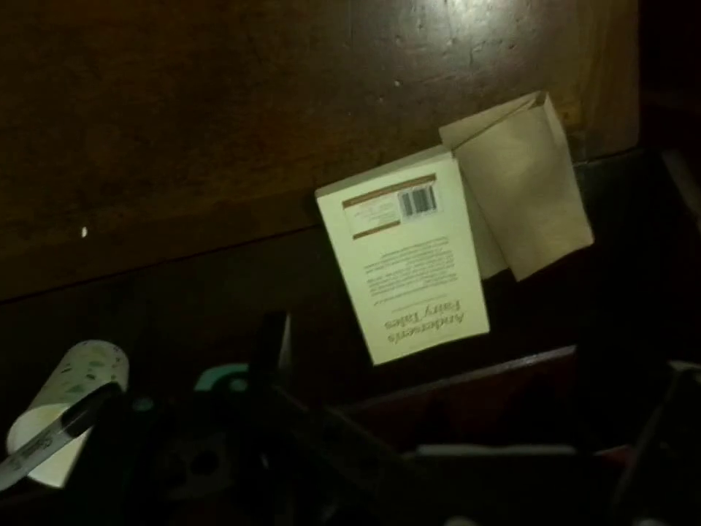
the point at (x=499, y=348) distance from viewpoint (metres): 0.606
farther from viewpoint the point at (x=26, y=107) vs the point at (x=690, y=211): point at (x=690, y=211)
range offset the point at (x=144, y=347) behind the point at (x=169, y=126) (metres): 0.077
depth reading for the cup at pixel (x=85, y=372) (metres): 0.451
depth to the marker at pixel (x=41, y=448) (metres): 0.398
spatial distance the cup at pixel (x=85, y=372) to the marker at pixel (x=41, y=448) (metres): 0.071
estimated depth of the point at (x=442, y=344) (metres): 0.587
